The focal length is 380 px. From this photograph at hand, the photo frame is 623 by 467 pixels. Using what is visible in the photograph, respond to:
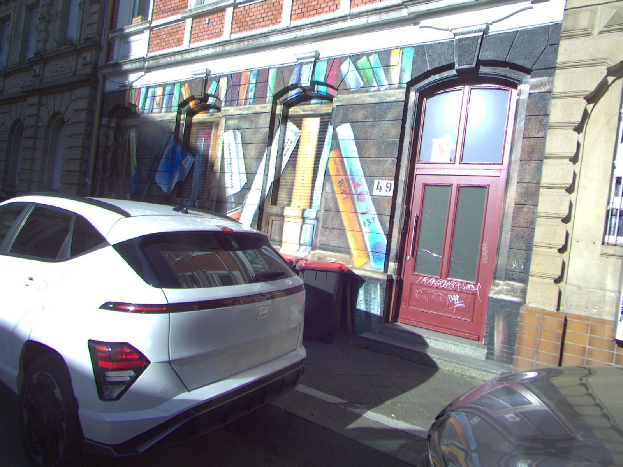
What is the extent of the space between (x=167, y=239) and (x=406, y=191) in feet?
13.1

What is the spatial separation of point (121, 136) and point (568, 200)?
9692 mm

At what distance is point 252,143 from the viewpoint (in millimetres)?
7116

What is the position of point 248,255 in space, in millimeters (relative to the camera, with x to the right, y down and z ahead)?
(-459, 152, 2803)

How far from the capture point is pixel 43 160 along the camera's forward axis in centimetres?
1112

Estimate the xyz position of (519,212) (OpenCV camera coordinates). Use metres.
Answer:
(2.56, -0.24, 4.69)

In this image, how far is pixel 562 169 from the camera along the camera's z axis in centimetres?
434

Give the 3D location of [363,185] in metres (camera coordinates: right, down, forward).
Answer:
(0.79, -0.69, 5.84)

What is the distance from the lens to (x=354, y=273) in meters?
5.74

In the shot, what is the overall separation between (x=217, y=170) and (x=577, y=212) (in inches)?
232

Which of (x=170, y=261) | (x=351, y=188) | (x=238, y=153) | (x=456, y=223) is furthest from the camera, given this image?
(x=238, y=153)

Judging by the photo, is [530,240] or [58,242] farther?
[530,240]

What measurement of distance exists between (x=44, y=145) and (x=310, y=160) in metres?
8.79

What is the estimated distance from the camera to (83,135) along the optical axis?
9.84m

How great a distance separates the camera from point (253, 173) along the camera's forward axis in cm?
701

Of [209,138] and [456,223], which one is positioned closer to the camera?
[456,223]

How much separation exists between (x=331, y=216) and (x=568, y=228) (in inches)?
125

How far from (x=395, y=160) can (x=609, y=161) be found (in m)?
2.52

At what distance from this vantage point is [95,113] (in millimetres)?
9818

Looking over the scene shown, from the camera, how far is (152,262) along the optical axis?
224cm

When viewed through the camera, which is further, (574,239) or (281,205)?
(281,205)

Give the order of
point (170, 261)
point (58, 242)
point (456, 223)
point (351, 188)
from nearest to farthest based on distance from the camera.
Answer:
point (170, 261)
point (58, 242)
point (456, 223)
point (351, 188)

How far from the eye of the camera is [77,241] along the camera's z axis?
2.33 m
